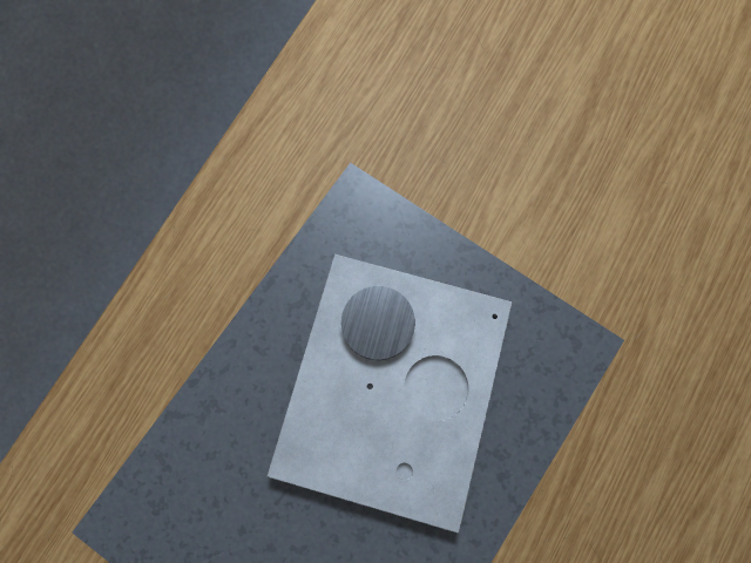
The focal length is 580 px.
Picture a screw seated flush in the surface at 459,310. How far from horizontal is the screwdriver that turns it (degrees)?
90 degrees
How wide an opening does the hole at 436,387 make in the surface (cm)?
4.6 cm
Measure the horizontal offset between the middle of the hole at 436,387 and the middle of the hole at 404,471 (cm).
6.2 cm
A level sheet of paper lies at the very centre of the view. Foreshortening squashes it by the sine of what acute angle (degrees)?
77 degrees
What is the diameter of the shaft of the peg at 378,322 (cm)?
5.3 cm
